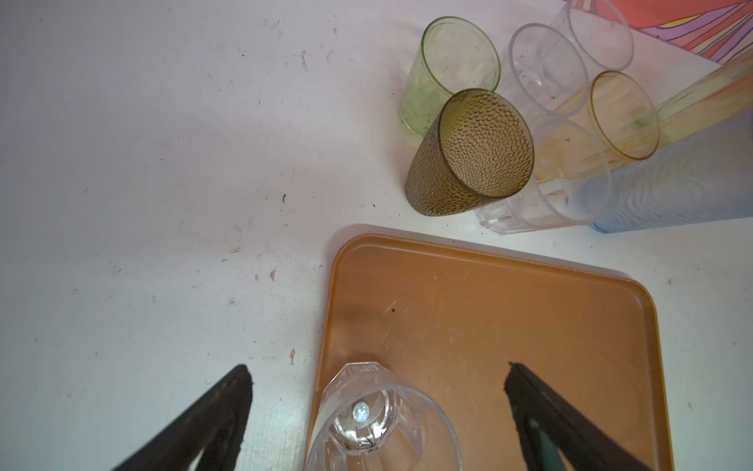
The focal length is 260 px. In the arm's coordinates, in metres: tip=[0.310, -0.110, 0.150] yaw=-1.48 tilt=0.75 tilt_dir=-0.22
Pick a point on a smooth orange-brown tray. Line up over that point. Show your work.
Smooth orange-brown tray: at (432, 309)
Spot straight below the gripper: (331, 336)
Error right in the image: about 0.093 m
Error up in the image: about 0.019 m
Image right, in the arm's axes = (cos(yaw), sin(yaw)) = (cos(-1.48), sin(-1.48)) = (0.091, -0.996)
Image up, in the arm's axes = (-sin(yaw), cos(yaw)) = (0.996, 0.091)
Move = error right * image right + error up * image up = 0.093 * (0.091, -0.996) + 0.019 * (0.996, 0.091) = (0.027, -0.091) m
Goal = tip + move = (0.310, -0.110) + (0.027, -0.091) = (0.337, -0.201) m
Length of the move = sqrt(0.027^2 + (-0.091)^2) = 0.095 m
Lined up to begin with (within 0.02 m)? 0.095 >= 0.02, so no
